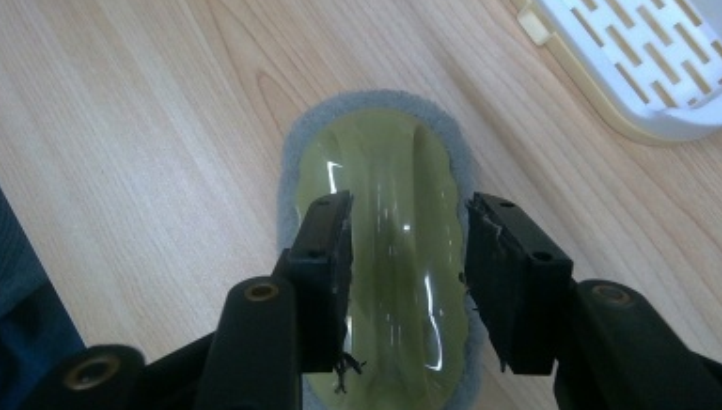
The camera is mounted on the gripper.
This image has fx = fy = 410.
how far away is the spot at (267, 283) from the spot at (281, 93)
Measure in mm. Number only. Answer: 136
How far is the green-handled scrubber at (386, 217) from where the picture was taken (mm)? Number only. Answer: 143
Can you see whether the spot at (267, 283) or the spot at (143, 132) is farther from the camera? Answer: spot at (143, 132)
Work out how far the spot at (294, 29) is from the camera's viewpoint. Measure in mm. Number only. Answer: 197
Where along the depth axis is the spot at (247, 266), counting from the camera (mm)? Number only. Answer: 180
Depth of the spot at (205, 19) from the viewer (mm)? Number only. Answer: 198
What's the range from the camera to the spot at (281, 93) (mm)? Number only. Answer: 192
The spot at (517, 25) — depth (mm)? Number only. Answer: 197
